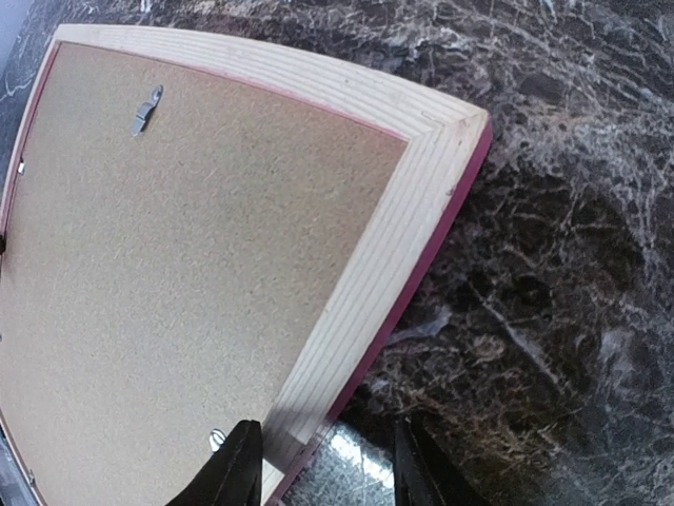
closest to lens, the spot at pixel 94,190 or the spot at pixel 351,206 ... spot at pixel 351,206
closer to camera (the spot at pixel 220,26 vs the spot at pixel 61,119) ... spot at pixel 220,26
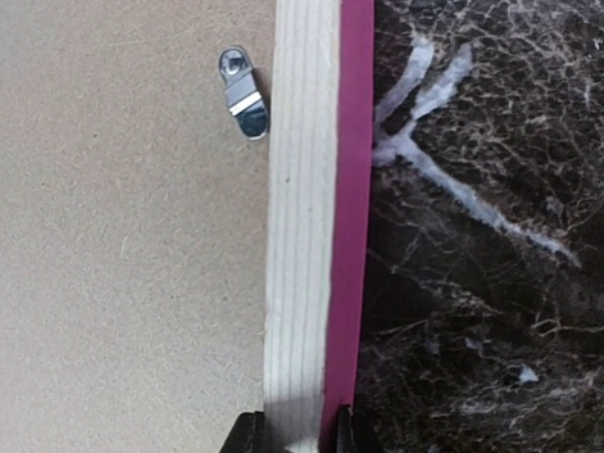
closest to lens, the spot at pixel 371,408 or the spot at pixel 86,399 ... spot at pixel 371,408
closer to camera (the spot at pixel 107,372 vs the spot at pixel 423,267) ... spot at pixel 423,267
